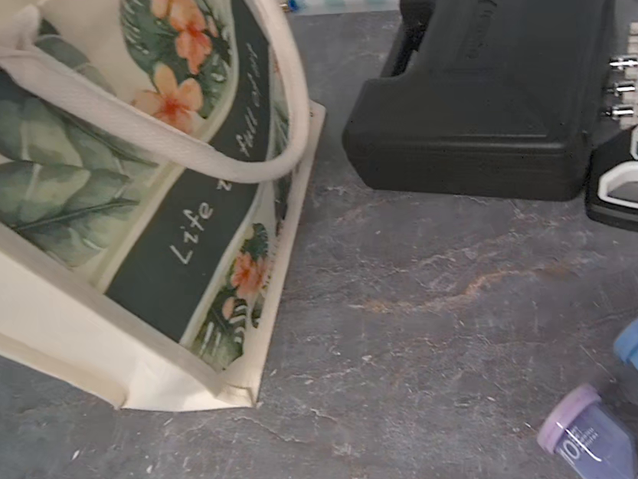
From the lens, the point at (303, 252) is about 18.2 inches away.
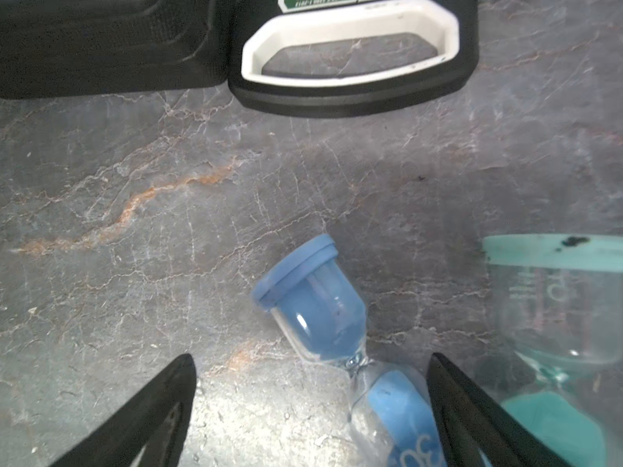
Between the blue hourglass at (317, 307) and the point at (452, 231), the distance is 3.0 inches.
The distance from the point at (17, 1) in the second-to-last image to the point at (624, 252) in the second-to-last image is 18.1 inches.
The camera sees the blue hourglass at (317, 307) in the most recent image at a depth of 4.2 inches.
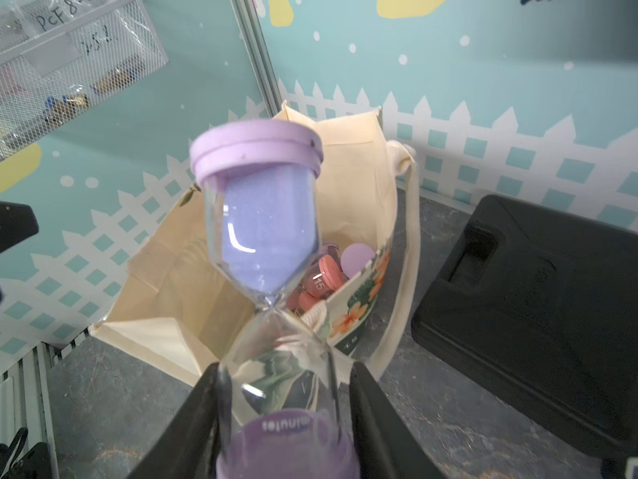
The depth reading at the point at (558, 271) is 13.5 inches.
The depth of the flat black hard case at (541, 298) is 13.0 inches.
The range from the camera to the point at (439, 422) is 13.1 inches.
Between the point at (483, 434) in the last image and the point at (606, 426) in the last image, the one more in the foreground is the point at (606, 426) in the last image.
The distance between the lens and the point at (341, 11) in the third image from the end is 27.5 inches.
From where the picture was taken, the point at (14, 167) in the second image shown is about 7.6 inches away.
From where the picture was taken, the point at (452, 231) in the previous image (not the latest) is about 5.1 inches away.
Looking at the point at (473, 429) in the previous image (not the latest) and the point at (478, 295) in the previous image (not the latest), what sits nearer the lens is the point at (473, 429) in the previous image (not the latest).
